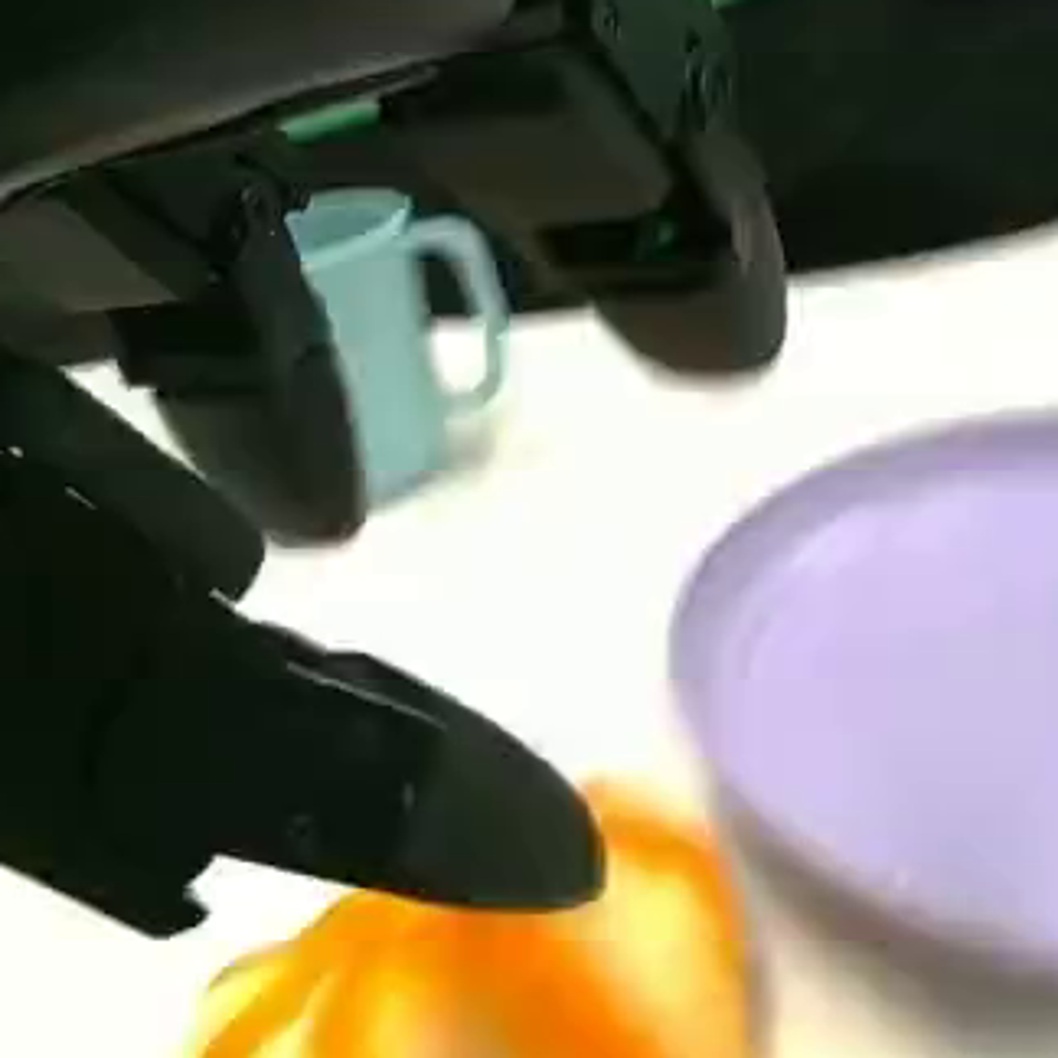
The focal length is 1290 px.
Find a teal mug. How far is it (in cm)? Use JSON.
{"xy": [367, 249], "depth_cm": 42.5}
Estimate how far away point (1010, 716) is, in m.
0.30
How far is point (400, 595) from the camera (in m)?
0.41
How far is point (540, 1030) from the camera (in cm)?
20.7
